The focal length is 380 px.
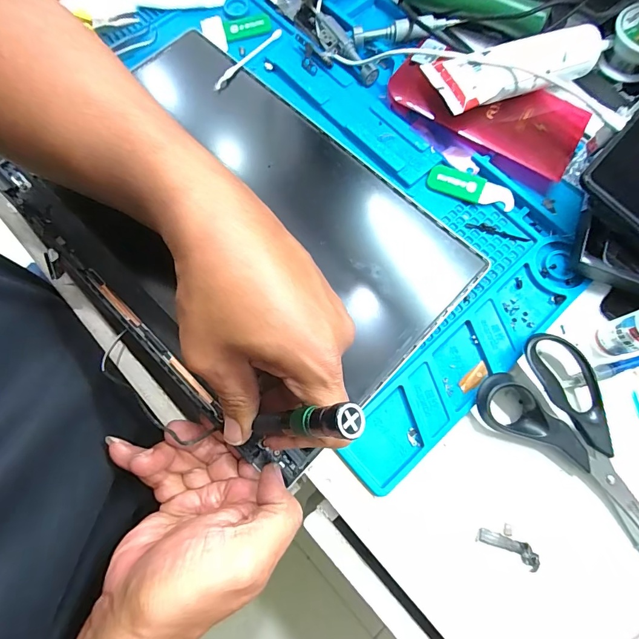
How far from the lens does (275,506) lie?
21.1 cm

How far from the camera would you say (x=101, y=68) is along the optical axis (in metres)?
0.20

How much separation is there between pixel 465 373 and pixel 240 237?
190mm

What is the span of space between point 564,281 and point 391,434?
0.18 m

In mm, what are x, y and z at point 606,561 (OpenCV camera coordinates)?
(185, 156, 245)

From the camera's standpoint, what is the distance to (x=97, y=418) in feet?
0.82

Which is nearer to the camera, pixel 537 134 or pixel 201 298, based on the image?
pixel 201 298

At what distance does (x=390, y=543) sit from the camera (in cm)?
24.9

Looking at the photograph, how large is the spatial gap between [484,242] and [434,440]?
6.32 inches

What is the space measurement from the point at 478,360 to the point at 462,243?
9.2cm

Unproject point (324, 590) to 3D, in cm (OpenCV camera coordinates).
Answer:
(1.2, 61.8, 86.4)

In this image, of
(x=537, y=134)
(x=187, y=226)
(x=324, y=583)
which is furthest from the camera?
(x=324, y=583)

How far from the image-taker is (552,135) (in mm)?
313

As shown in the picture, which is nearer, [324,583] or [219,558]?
[219,558]

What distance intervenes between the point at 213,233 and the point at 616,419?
292 mm

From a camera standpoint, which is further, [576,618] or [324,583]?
[324,583]

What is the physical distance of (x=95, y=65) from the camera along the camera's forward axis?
0.651 ft

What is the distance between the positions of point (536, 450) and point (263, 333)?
8.47 inches

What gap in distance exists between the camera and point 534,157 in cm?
31.0

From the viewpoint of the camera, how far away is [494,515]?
0.25 metres

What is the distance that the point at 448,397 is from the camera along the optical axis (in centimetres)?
26.9

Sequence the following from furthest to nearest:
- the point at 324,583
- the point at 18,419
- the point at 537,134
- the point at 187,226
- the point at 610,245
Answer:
the point at 324,583 > the point at 537,134 > the point at 610,245 > the point at 18,419 > the point at 187,226

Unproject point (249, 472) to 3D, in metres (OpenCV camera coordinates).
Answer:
(-0.047, 0.101, 0.251)
